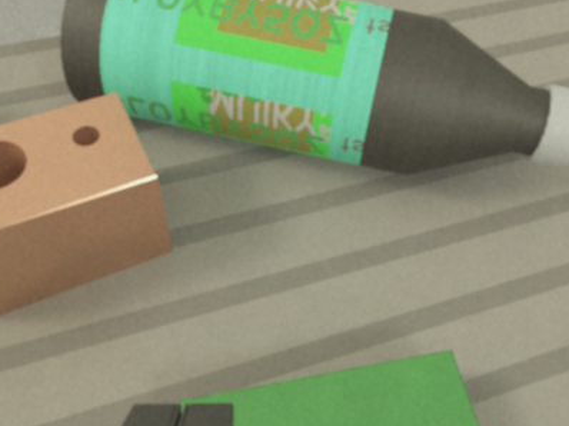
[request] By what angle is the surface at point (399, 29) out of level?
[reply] 0 deg.
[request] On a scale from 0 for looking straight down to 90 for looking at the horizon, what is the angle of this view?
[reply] 35 deg.
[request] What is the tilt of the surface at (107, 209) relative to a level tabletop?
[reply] 90 deg.
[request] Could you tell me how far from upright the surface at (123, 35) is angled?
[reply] 44 deg.
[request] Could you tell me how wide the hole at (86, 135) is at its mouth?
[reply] 0.3 in.
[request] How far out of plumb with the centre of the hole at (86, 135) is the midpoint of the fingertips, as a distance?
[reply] 4.4 in.
